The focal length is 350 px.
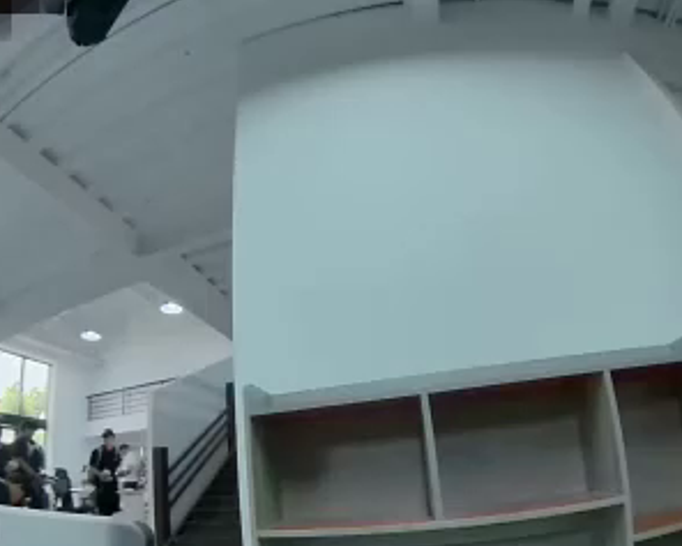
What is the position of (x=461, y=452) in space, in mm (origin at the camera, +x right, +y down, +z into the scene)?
(239, 325, 581)

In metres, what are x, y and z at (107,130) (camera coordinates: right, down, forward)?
(-1.202, -0.850, 1.728)

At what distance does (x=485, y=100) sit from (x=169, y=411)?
4731 millimetres

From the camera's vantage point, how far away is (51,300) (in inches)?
99.47

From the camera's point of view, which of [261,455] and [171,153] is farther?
[171,153]

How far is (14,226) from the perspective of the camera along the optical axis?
1.965 meters

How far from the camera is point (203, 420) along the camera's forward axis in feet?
15.531

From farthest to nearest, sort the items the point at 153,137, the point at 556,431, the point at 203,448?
the point at 203,448, the point at 153,137, the point at 556,431

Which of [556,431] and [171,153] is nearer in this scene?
[556,431]

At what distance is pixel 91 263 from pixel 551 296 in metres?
3.037

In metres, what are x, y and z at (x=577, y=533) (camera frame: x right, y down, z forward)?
(0.463, 0.438, 0.456)

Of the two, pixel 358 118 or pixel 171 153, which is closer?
pixel 358 118

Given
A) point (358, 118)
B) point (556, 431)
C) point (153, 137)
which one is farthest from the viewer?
point (153, 137)

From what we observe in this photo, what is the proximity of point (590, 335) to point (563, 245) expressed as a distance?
218mm

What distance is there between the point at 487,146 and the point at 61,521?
1.088 meters

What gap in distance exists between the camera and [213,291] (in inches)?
125.03

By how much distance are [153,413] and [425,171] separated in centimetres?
434.7

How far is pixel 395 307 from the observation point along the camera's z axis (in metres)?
0.753

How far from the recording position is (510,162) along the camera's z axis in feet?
2.990

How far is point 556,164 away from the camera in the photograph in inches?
35.00

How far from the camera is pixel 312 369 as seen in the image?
2.345 ft

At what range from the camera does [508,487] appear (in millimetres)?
532

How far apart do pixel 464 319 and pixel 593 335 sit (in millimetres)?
281
